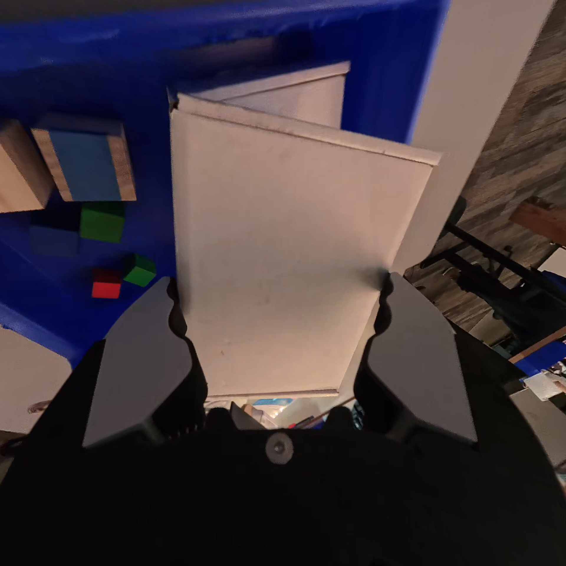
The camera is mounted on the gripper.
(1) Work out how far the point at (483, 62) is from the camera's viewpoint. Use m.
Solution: Depth: 0.24 metres.
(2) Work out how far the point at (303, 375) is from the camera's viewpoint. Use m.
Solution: Depth: 0.15 metres.
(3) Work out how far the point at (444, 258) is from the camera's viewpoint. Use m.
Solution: Depth: 2.11 metres.
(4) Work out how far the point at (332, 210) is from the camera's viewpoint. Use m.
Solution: Depth: 0.10 metres.
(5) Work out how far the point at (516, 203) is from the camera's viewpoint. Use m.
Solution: Depth: 2.08 metres.
